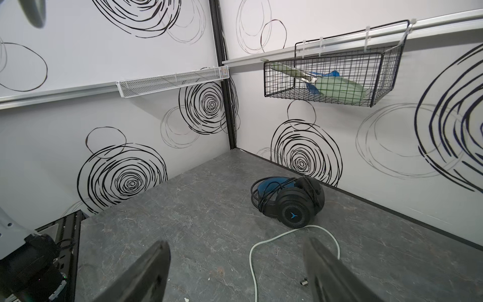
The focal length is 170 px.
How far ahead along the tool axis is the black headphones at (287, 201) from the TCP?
~26.4 cm
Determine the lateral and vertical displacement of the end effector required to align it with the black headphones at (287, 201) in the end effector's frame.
right: 13.4 cm and down: 21.4 cm
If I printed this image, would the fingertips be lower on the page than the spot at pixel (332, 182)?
yes
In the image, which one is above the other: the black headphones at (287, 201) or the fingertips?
the black headphones at (287, 201)
